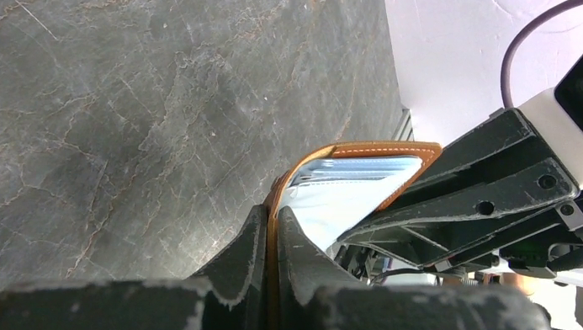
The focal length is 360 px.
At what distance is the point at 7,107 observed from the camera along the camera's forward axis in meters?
0.146

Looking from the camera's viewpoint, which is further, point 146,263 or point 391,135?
point 391,135

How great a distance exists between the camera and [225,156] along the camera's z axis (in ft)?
0.863

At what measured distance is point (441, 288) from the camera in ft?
0.112

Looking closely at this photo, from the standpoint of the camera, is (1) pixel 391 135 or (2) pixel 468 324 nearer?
(2) pixel 468 324

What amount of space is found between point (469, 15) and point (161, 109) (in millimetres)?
559

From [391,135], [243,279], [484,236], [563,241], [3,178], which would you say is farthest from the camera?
[391,135]

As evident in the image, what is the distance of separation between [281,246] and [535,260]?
30.3cm

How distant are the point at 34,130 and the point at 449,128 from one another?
0.699 m

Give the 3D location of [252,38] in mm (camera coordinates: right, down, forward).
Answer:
(-31, -101, 290)

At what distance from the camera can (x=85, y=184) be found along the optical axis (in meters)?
0.175

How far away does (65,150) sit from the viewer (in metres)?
0.166

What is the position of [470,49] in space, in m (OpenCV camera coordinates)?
(0.298, -0.193, 0.615)

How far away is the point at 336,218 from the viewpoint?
18.2cm

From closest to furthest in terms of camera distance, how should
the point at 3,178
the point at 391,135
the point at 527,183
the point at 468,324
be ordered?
1. the point at 468,324
2. the point at 3,178
3. the point at 527,183
4. the point at 391,135

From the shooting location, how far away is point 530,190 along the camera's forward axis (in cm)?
19.8

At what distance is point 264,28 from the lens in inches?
11.97

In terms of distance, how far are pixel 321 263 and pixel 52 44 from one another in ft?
0.522

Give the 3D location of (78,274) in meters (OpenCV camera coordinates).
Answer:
(-0.104, 0.053, 0.172)

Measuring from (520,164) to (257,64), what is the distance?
7.80 inches

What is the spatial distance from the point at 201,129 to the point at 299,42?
164 mm

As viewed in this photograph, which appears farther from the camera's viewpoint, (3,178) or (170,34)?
(170,34)

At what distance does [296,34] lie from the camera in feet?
1.150
